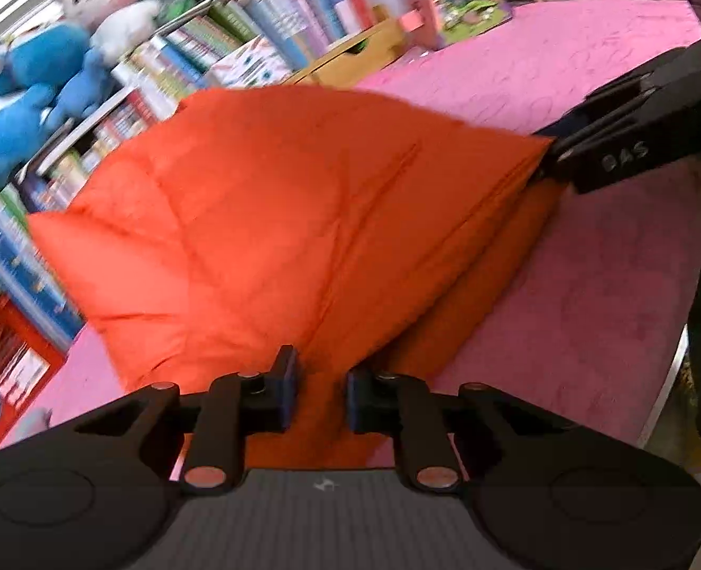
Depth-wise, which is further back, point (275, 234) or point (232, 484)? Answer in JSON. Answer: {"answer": "point (275, 234)"}
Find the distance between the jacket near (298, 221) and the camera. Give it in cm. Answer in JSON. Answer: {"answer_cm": 17.2}
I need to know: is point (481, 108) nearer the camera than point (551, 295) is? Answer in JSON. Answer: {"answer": false}
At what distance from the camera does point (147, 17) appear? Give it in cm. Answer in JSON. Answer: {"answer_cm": 48.8}
